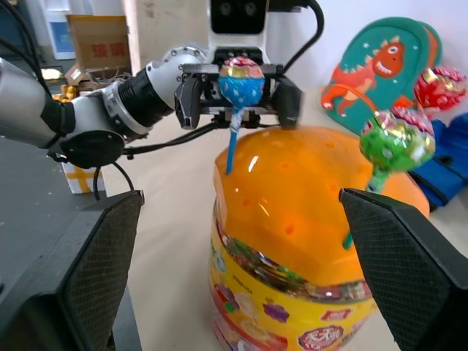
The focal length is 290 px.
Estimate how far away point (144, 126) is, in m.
0.324
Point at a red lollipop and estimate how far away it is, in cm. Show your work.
Position in the image: (441, 85)
Edge pixels: (440, 66), (440, 110)
Apparent size = 110 - 66 = 44 px
Real size ≈ 2.6 cm
Depth = focal length × real size / apparent size = 290 × 2.6 / 44 = 17.1 cm
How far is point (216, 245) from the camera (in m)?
0.214
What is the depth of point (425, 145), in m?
0.112
